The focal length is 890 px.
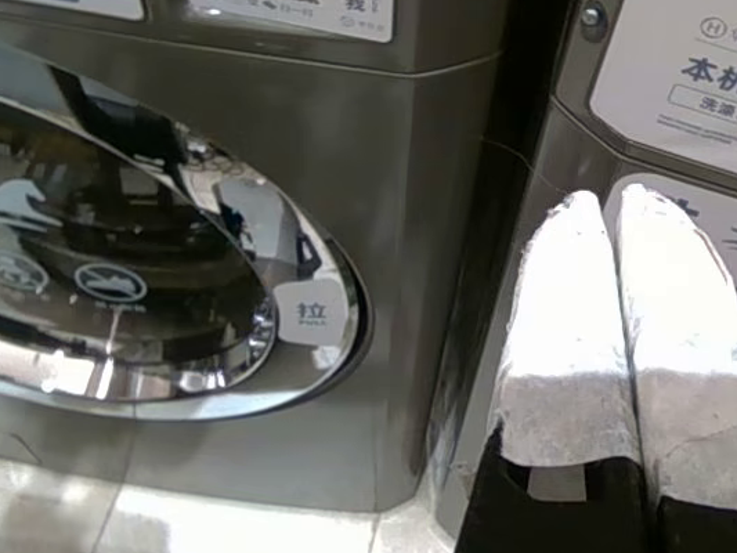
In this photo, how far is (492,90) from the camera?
1.665 ft

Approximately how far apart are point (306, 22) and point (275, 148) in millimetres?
107

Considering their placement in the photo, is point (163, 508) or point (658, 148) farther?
point (163, 508)

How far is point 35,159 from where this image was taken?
2.078 ft

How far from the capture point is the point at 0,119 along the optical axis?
0.595 metres

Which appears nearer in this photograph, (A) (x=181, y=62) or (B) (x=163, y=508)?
(A) (x=181, y=62)

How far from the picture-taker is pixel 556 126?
47.5 cm

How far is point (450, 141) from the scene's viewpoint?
529 millimetres

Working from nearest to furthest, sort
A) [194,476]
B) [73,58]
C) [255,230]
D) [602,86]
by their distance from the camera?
[602,86] → [73,58] → [255,230] → [194,476]

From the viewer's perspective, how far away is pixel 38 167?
63.9 cm

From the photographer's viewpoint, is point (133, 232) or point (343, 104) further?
point (133, 232)

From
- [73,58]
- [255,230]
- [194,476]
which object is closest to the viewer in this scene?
[73,58]

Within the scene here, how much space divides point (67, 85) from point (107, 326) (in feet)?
1.056

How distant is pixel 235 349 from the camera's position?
0.803 m

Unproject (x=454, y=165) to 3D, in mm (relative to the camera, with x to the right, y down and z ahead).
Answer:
(55, -69, 555)

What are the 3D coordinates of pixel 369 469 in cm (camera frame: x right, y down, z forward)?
(0.8, 21.6, 103.7)

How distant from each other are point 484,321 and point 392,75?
0.961 feet

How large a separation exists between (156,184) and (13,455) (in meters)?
0.704

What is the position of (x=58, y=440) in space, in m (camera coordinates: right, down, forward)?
(-0.337, 0.183, 1.097)

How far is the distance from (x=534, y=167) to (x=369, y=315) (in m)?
0.235

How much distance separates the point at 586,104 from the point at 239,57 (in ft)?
0.588

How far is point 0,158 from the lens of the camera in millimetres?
640

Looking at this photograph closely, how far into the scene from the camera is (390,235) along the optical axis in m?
0.609
